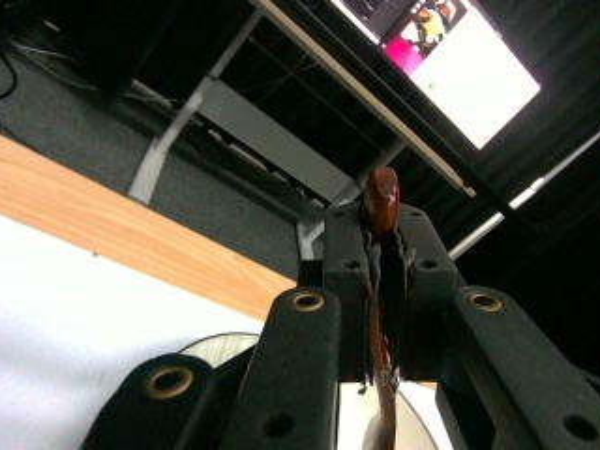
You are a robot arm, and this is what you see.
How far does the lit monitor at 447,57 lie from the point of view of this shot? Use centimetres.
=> roughly 149.4 cm
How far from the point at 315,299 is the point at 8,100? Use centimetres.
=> roughly 159.4 cm
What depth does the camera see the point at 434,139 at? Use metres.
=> roughly 1.162 m
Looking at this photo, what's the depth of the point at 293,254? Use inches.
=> roughly 72.3 in
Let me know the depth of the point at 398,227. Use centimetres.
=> roughly 9.5 cm
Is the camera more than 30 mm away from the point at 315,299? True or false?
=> true
